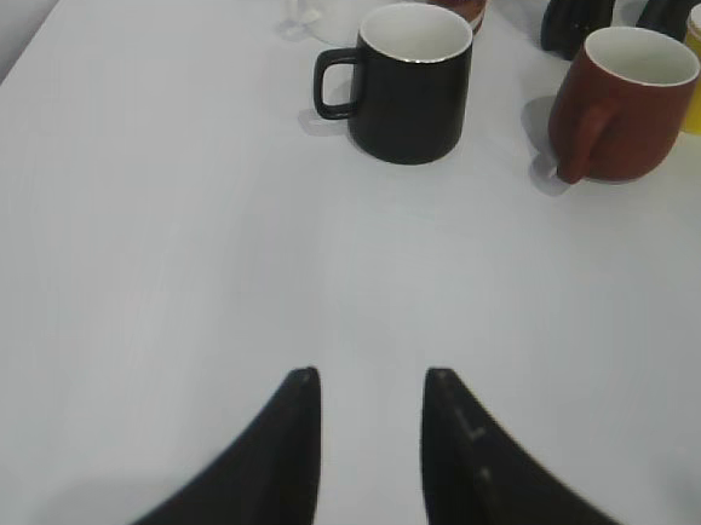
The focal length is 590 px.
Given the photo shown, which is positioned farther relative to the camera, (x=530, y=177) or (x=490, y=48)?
(x=490, y=48)

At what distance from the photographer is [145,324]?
0.345m

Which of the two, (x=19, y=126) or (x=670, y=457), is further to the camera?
(x=19, y=126)

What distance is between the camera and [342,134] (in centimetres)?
46.9

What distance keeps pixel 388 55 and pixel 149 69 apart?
0.797 feet

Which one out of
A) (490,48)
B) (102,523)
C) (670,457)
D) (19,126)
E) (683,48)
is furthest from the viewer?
(490,48)

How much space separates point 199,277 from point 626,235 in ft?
0.936

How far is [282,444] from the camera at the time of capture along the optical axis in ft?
0.287

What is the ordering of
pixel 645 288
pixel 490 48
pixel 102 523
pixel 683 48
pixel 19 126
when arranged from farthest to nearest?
pixel 490 48 → pixel 19 126 → pixel 683 48 → pixel 645 288 → pixel 102 523

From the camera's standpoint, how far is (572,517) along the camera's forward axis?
70mm

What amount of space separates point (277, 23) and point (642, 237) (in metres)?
0.391

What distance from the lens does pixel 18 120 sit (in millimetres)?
467

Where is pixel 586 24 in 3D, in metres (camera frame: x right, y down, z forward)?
(0.212, -0.214, 0.533)

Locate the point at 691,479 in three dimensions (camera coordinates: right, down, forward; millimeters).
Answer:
(167, 106, 295)

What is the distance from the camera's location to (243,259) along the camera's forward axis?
380 mm

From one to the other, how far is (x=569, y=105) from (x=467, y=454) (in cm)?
39.7

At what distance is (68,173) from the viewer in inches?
16.83

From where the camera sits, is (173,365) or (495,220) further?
(495,220)

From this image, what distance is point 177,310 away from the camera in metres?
0.352

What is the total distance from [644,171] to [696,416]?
19.5 cm

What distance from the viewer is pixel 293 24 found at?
1.918ft

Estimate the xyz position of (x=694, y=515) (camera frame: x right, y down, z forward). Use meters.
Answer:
(0.162, 0.119, 0.283)

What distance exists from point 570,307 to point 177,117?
328 mm
